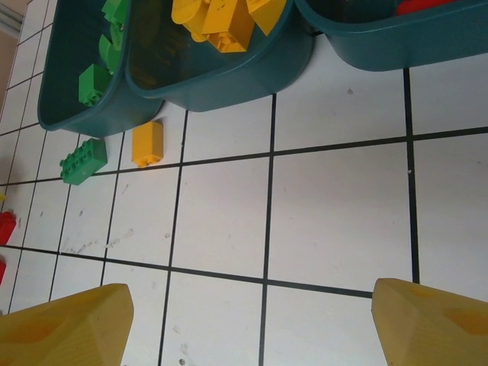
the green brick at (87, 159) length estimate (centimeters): 6.6
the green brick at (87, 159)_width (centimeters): 3.4
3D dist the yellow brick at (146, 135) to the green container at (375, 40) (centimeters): 23.0
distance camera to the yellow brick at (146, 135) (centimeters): 31.2
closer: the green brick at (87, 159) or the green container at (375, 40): green container
